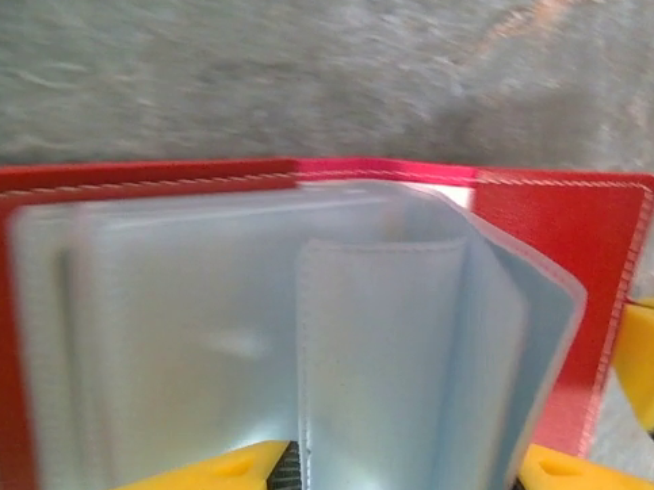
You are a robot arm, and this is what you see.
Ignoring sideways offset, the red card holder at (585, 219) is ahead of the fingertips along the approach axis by 6.0cm.
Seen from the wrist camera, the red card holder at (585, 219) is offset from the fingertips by 4.9cm right.
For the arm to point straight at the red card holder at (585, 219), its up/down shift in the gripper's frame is 2.3cm up.
